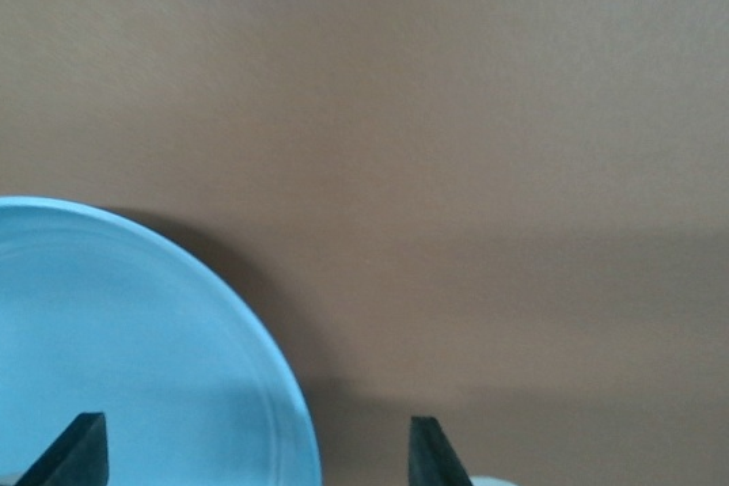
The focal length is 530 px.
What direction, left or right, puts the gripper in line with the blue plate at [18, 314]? Left.
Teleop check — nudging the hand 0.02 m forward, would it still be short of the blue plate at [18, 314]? Yes.
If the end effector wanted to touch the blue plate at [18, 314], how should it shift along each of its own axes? 0.100 m to the left, then 0.024 m up, then 0.047 m forward.
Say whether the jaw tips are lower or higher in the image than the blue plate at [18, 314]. Lower.
